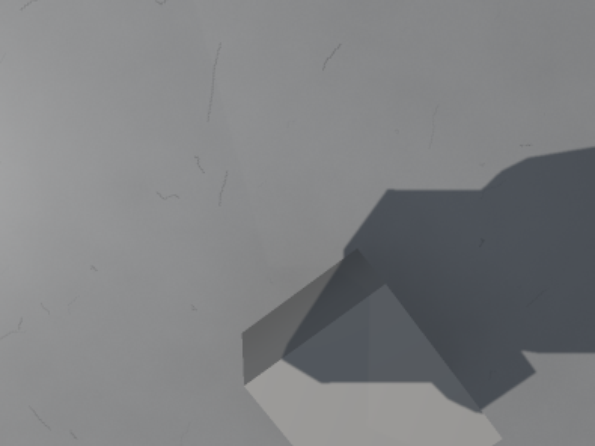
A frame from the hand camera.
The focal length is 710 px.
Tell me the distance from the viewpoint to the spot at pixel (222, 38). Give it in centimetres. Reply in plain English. Looking through the camera, the spot at pixel (222, 38) is about 23.0 cm away.
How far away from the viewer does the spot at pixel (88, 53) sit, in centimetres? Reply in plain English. The estimated depth of the spot at pixel (88, 53) from the camera is 22.7 cm.
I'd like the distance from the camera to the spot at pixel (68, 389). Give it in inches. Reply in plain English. Looking through the camera, the spot at pixel (68, 389) is about 9.7 in away.
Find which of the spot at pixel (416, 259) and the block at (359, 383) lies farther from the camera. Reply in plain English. Measured from the camera, the farther of the spot at pixel (416, 259) and the block at (359, 383) is the spot at pixel (416, 259).
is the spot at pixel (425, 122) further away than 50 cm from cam No
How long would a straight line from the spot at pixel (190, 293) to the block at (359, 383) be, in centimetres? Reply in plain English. In the real scene, the spot at pixel (190, 293) and the block at (359, 383) are separated by 7.0 cm, point to point.
